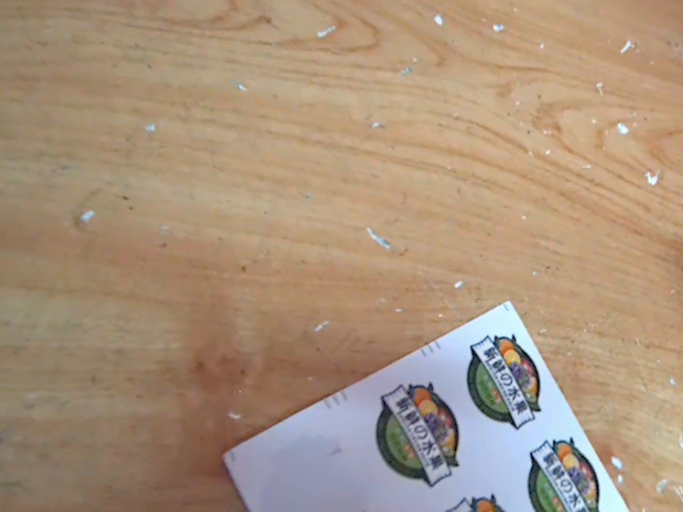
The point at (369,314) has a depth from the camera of 16.9 cm.
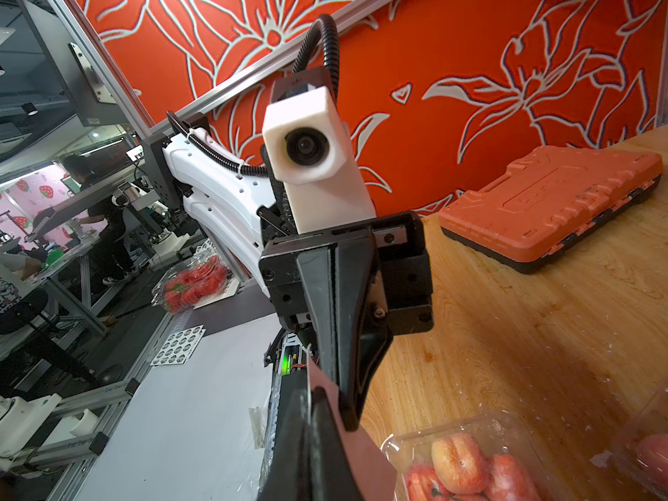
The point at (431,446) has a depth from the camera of 27.6 cm.
